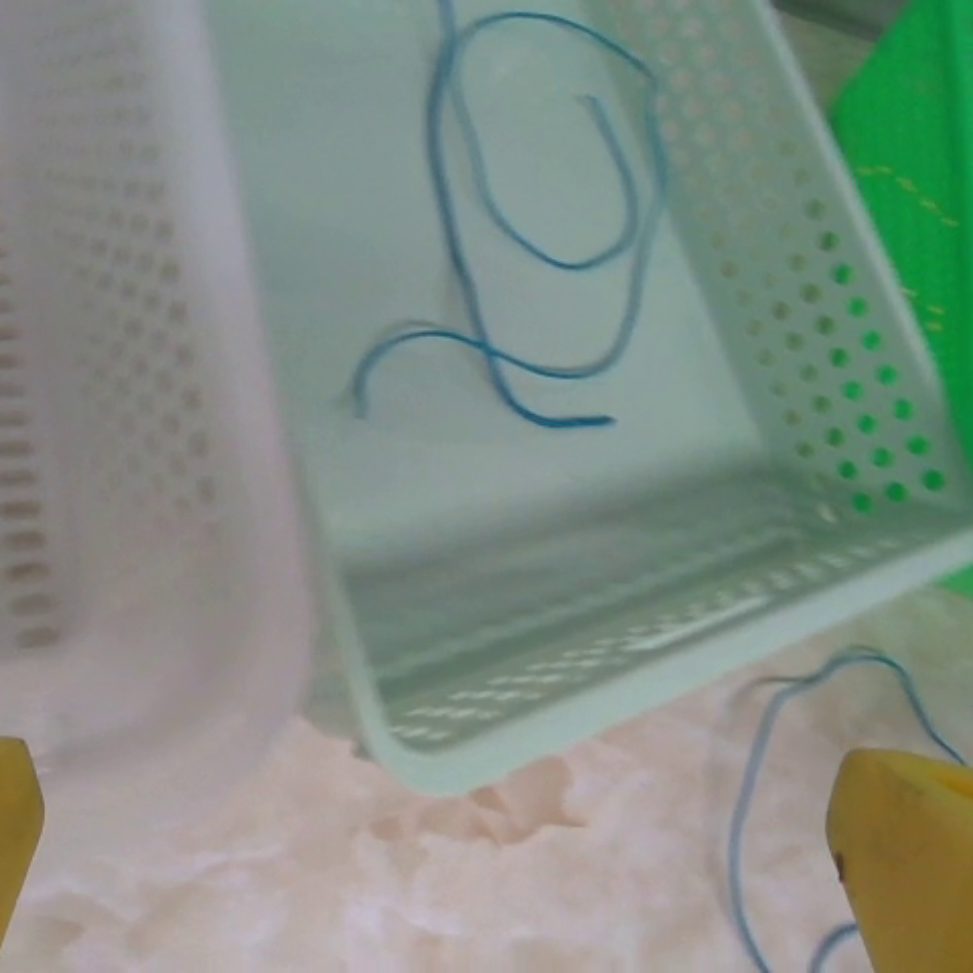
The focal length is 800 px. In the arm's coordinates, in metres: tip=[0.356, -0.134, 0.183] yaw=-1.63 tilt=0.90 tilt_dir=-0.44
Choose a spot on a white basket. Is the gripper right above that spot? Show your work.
White basket: at (140, 406)
Where the gripper would land: (198, 785)
Gap right in the image ~ -0.033 m
Gap up in the image ~ 0.088 m
Image right, in the arm's axes = (cos(yaw), sin(yaw)) = (cos(-1.63), sin(-1.63)) = (-0.059, -0.998)
Image up, in the arm's axes = (-sin(yaw), cos(yaw)) = (0.998, -0.059)
Move = gap right * image right + gap up * image up = -0.033 * (-0.059, -0.998) + 0.088 * (0.998, -0.059) = (0.090, 0.028) m
Target = tip + move = (0.356, -0.134) + (0.090, 0.028) = (0.446, -0.106) m
Distance to move = sqrt(0.090**2 + 0.028**2) = 0.094 m
Lined up (within 0.02 m)? 0.094 >= 0.02, so no
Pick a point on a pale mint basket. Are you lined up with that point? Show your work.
Pale mint basket: at (769, 305)
Where the gripper would land: (198, 785)
Gap right in the image ~ 0.214 m
Gap up in the image ~ 0.198 m
Image right, in the arm's axes = (cos(yaw), sin(yaw)) = (cos(-1.63), sin(-1.63)) = (-0.059, -0.998)
Image up, in the arm's axes = (-sin(yaw), cos(yaw)) = (0.998, -0.059)
Move = gap right * image right + gap up * image up = 0.214 * (-0.059, -0.998) + 0.198 * (0.998, -0.059) = (0.185, -0.225) m
Target = tip + move = (0.356, -0.134) + (0.185, -0.225) = (0.541, -0.359) m
Distance to move = sqrt(0.185**2 + (-0.225)**2) = 0.291 m
Lined up (within 0.02 m)? 0.291 >= 0.02, so no
